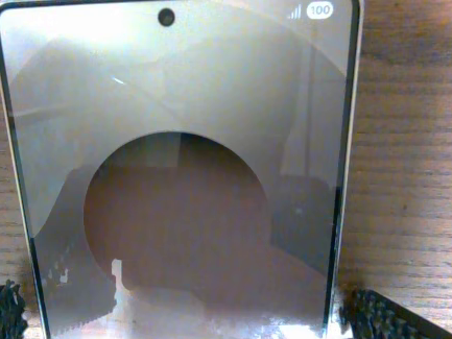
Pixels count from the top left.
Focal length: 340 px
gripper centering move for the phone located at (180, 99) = Left: 0 cm, up: 6 cm
